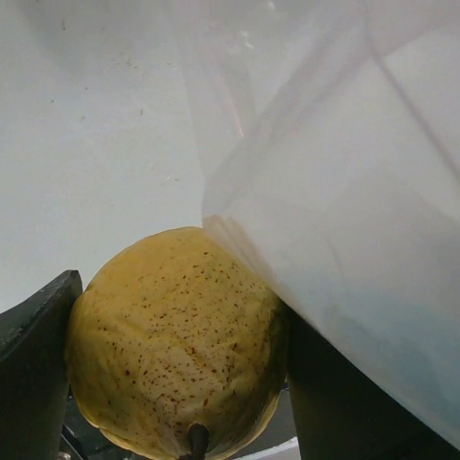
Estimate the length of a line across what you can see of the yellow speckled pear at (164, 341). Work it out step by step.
Real size ≈ 6.1 cm
Edge pixels: (92, 280), (263, 426)
Size in the image = √((263 - 92)² + (426 - 280)²) = 225 px
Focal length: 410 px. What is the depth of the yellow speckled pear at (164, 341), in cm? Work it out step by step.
Distance from the camera = focal length · real size / size in the image = 410 · 6.1 / 225 = 11.1 cm
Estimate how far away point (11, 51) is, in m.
0.235
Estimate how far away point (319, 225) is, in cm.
27.4
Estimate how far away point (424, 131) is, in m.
0.251
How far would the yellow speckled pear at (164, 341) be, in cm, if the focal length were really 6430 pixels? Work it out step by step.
Distance from the camera = focal length · real size / size in the image = 6430 · 6.1 / 225 = 174.3 cm
